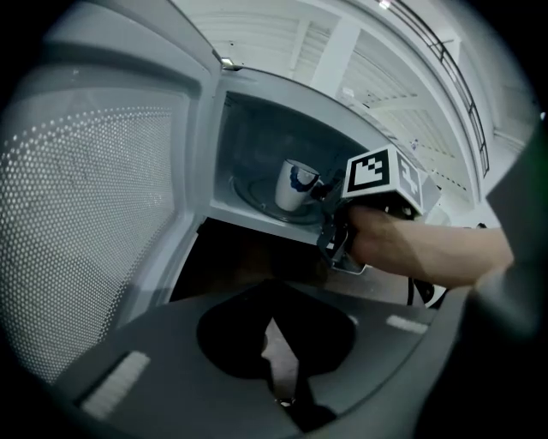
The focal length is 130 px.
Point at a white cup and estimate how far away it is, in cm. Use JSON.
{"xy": [297, 178], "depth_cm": 20.8}
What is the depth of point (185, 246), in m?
0.156
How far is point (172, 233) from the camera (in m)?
0.133
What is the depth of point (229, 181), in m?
0.278
